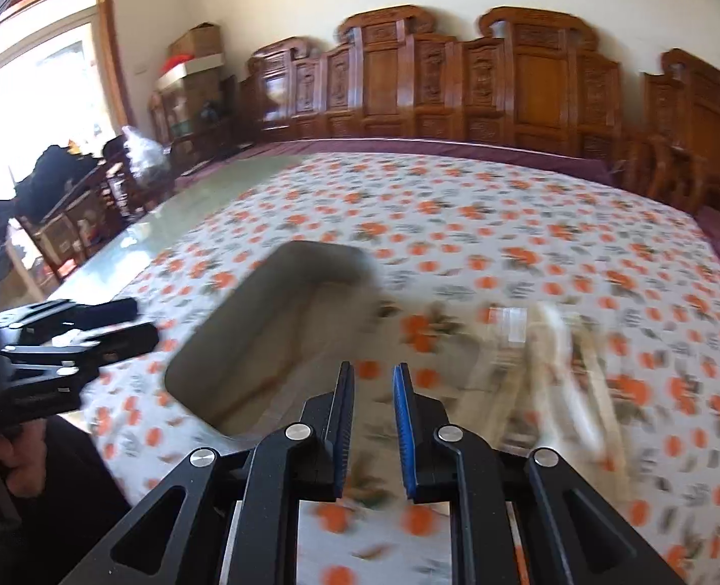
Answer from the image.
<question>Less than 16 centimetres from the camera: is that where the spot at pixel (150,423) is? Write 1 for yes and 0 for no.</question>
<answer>0</answer>
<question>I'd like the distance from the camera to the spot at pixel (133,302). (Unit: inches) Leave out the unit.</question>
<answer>7.5</answer>
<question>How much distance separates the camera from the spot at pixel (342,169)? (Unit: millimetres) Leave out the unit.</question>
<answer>678</answer>
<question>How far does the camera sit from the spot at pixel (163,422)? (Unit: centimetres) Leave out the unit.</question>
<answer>23.8</answer>
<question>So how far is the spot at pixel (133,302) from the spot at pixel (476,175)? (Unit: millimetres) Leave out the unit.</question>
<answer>594</answer>
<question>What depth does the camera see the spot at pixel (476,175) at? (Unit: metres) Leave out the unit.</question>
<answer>0.557</answer>
